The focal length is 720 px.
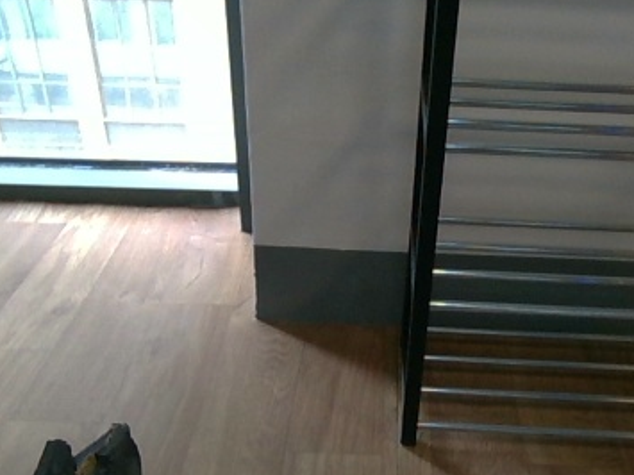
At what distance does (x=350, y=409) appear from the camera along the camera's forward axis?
0.830 metres

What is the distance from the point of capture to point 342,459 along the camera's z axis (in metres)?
0.764

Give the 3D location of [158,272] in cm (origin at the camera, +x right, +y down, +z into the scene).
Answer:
(-24.8, 5.6, 113.4)

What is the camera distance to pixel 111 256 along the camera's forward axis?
1.191 meters

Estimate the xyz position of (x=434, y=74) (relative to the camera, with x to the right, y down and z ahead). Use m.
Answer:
(0.096, -0.132, 0.586)

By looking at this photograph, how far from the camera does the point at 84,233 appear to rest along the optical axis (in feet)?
4.160

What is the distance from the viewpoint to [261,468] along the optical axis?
75.3cm

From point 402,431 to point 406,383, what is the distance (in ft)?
0.200

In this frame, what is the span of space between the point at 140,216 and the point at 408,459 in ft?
2.451

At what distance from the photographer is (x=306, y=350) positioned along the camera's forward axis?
933 millimetres

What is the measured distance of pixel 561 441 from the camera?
779 millimetres

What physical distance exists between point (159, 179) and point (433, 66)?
0.927 metres

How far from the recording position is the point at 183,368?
35.70 inches

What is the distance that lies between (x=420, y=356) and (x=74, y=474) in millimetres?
683

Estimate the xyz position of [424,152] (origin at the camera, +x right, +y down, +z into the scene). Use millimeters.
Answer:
(94, -73, 627)

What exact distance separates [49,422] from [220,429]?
20.4cm

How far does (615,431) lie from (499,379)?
0.153 meters

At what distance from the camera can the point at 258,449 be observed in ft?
2.555
